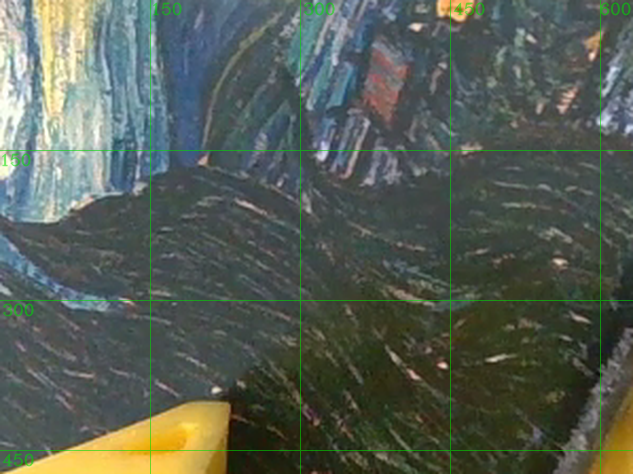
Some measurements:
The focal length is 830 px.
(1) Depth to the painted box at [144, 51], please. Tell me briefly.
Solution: Its depth is about 3.6in.
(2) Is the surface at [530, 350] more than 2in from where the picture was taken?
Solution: Yes
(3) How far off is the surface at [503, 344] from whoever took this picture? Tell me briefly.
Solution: Looks like 3.0in.
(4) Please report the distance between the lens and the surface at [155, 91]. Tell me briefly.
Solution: Around 3.6in.
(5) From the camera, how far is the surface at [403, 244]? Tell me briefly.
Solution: Looks like 3.1in.
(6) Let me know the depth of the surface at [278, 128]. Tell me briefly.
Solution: About 3.3in from the camera.
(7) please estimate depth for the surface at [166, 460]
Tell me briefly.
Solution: Roughly 3.2in.
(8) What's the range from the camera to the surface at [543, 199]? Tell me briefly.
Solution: Depth: 2.8in.
